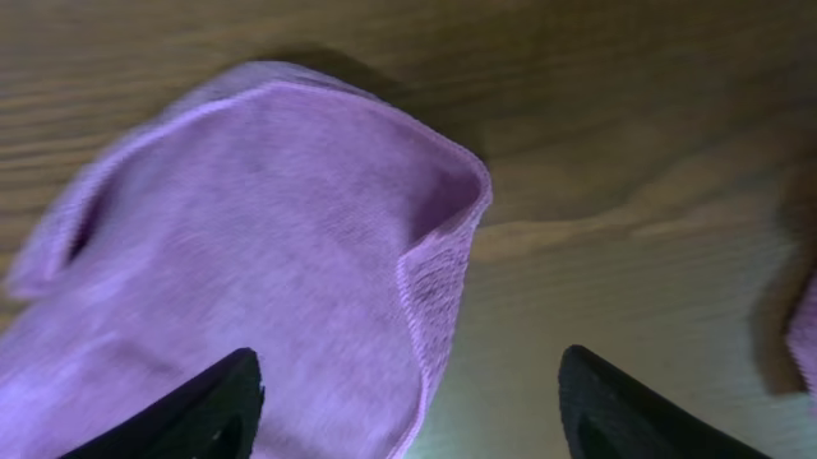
How far does the purple cloth near (262,228) sit to either side of the jaws?
1) left 6.5 cm
2) right 6.5 cm

1)

how far do the fingers have to go forward to get to the purple cloth near (262,228)
1) 2.9 cm
2) 18.1 cm
3) 9.9 cm
4) 5.4 cm

3)

